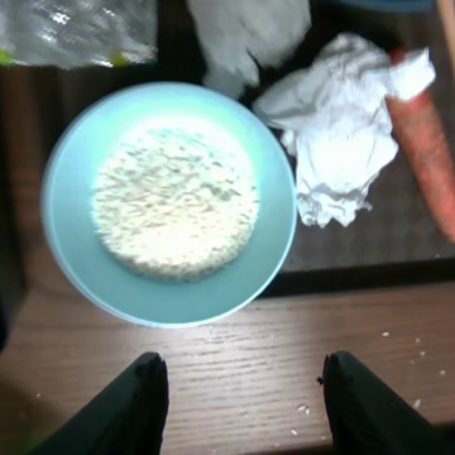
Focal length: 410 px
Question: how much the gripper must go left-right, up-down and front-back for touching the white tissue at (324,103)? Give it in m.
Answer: 0.042 to the right; 0.038 up; 0.141 forward

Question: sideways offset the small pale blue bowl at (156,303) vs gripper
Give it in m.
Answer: 0.045 to the left

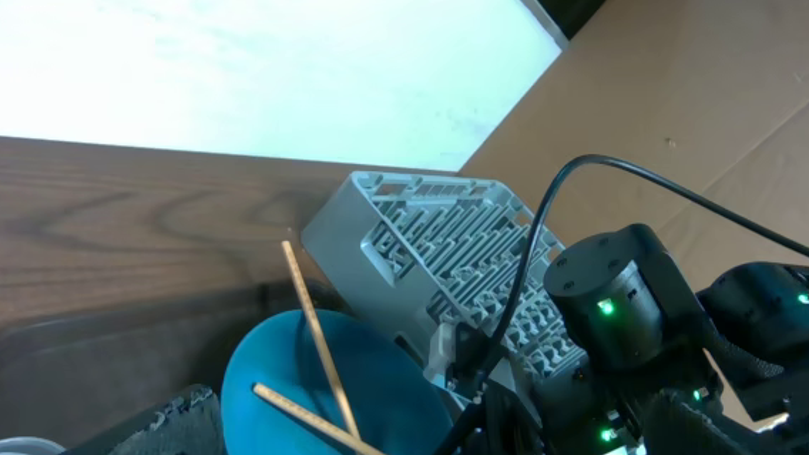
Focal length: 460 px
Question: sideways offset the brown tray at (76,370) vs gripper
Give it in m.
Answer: 0.227 to the left

